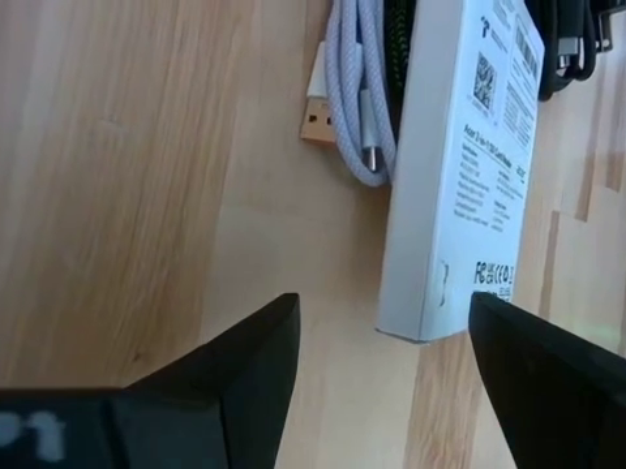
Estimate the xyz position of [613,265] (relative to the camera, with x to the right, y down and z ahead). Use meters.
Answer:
(0.199, 0.020, 0.260)

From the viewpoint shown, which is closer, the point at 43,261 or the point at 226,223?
the point at 43,261

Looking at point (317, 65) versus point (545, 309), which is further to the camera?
point (545, 309)

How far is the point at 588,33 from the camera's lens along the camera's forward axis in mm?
169

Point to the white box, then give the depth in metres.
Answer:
[461,170], 0.113 metres

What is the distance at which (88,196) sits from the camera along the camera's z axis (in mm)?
96

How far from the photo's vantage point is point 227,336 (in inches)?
3.19

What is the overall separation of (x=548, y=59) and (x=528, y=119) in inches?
1.39

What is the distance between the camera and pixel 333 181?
5.19 inches

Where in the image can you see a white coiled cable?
(355, 90)

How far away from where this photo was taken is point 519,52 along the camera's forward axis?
0.14 metres

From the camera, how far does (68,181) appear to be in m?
0.09

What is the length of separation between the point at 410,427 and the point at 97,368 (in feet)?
0.37

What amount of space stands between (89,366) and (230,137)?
0.208ft

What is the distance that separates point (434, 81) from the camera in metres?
0.11

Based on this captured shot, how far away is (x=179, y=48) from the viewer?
0.343ft

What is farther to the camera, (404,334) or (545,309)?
(545,309)

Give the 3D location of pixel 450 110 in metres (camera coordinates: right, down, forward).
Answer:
(0.036, -0.032, 0.107)

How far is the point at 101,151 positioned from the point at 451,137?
0.274 feet
